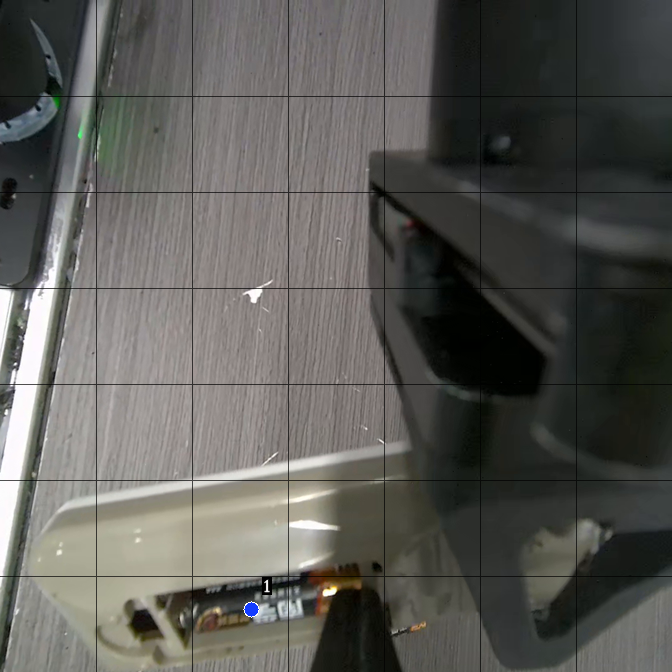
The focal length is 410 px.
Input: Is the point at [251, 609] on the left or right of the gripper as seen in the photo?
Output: left
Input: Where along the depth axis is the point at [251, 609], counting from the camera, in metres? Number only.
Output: 0.094
